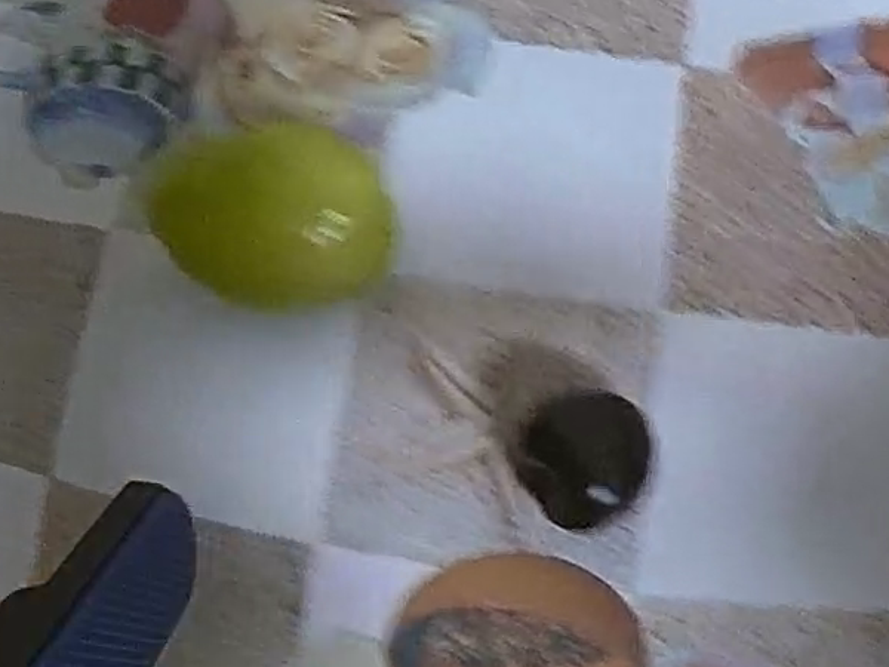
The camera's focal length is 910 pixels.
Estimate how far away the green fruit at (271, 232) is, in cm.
18.0
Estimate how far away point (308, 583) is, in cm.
17.1
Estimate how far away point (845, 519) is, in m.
0.178
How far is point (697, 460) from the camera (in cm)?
18.3
